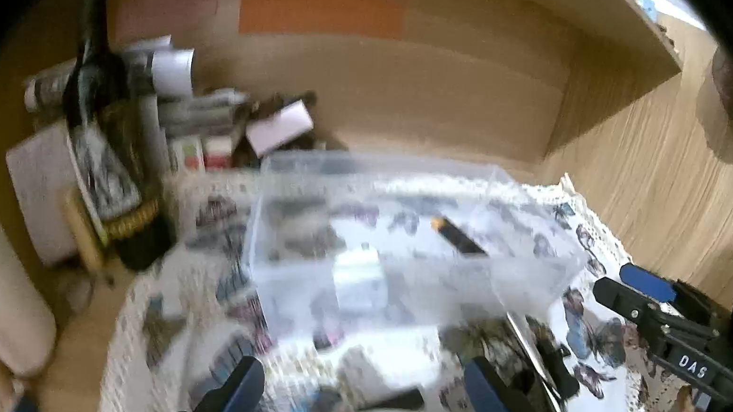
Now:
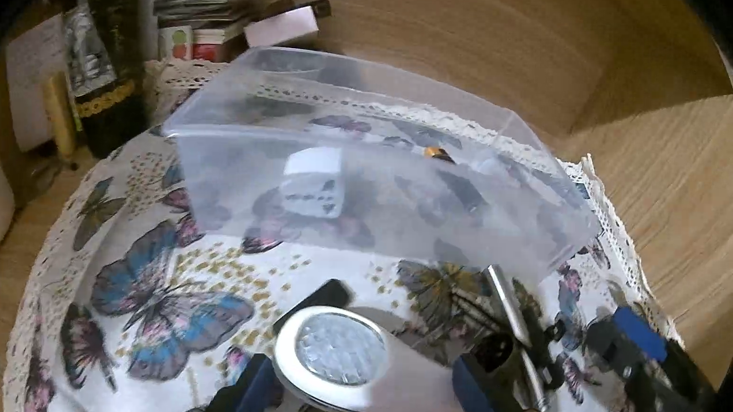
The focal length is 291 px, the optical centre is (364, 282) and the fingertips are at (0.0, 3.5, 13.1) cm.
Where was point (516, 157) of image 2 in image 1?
[505, 198]
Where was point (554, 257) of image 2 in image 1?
[556, 287]
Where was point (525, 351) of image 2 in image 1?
[543, 382]
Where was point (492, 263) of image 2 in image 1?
[508, 310]
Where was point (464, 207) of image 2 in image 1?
[475, 269]
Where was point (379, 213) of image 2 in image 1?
[412, 294]
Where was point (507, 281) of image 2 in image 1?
[522, 321]
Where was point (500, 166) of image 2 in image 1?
[493, 215]
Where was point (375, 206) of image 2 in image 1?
[407, 289]
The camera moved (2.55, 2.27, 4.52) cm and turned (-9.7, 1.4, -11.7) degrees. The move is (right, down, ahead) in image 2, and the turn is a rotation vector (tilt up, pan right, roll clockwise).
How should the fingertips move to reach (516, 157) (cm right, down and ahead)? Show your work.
Match in image 1: (505, 198)
Lens distortion: too large to triangulate
Depth by eye ≈ 23.1 cm
Right of the camera ≈ 14.5 cm
Down from the camera ≈ -11.9 cm
From the fingertips = (right, down, depth) − fingertips = (14.5, -11.9, 23.1) − (0.0, 3.5, 13.1) = (14.5, -15.4, 10.0) cm
Between the fingers? no
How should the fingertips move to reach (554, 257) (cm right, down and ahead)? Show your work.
Match in image 1: (556, 287)
Lens distortion: too large to triangulate
Depth by eye ≈ 18.2 cm
Right of the camera ≈ 14.1 cm
Down from the camera ≈ -1.9 cm
From the fingertips = (right, down, depth) − fingertips = (14.1, -1.9, 18.2) − (0.0, 3.5, 13.1) = (14.1, -5.4, 5.1) cm
Between the fingers? no
